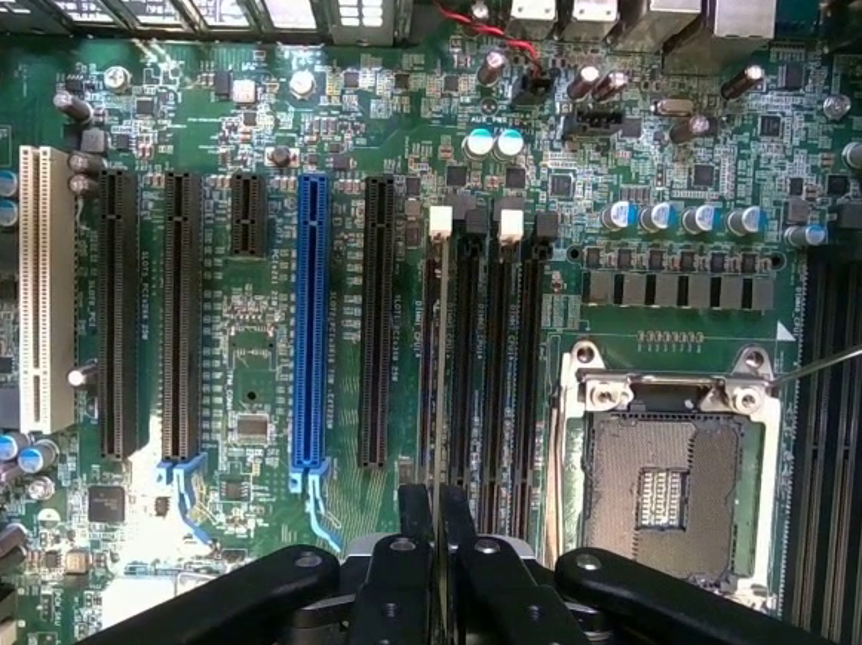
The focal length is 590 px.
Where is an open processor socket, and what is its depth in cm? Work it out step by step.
Position in the image: (669, 482)
Edges: (546, 468), (776, 478)
Size in the image = √((776 − 546)² + (478 − 468)²) = 230 px
True size ≈ 7.7 cm
Depth = focal length × true size / size in the image = 590 × 7.7 / 230 = 19.8 cm
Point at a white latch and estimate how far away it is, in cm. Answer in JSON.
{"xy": [441, 223], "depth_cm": 16.9}
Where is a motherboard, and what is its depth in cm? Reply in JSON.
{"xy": [252, 349], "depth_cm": 18.9}
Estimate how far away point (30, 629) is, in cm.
19.3
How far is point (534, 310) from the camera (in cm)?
18.5
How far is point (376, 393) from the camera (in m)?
0.186
